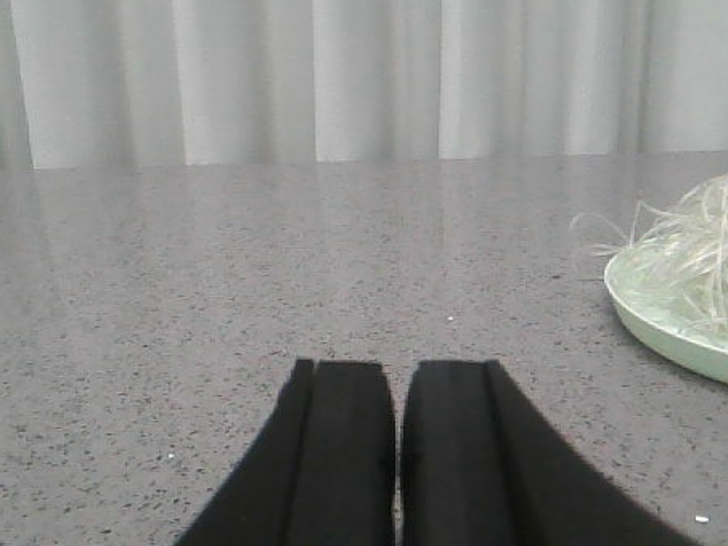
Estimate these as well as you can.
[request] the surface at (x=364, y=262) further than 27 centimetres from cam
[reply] Yep
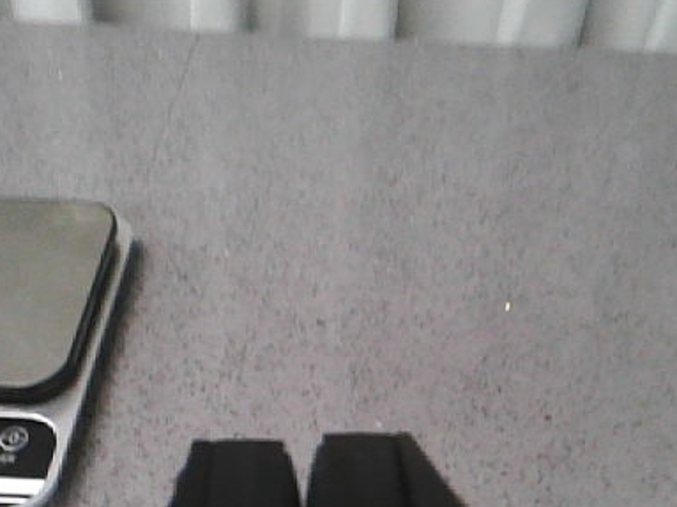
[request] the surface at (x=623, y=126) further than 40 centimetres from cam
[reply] Yep
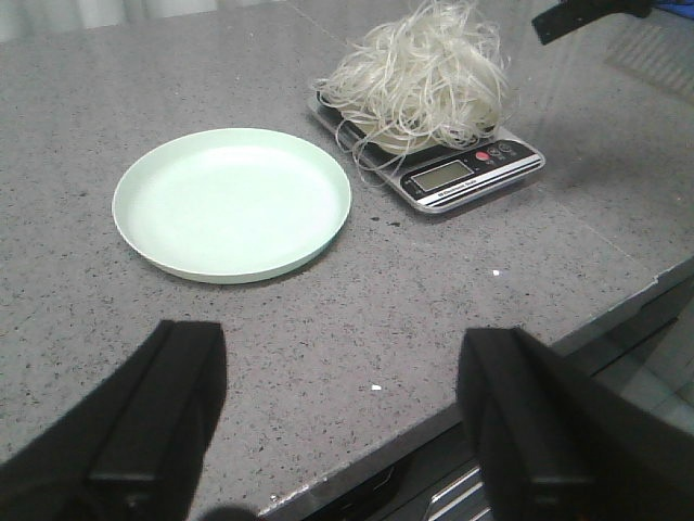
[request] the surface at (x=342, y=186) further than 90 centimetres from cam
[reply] Nope
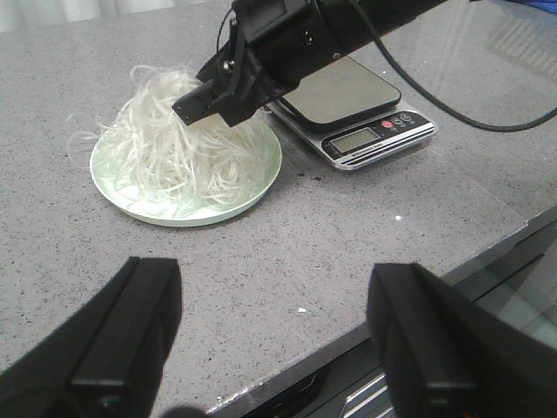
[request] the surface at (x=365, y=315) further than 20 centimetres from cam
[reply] Yep
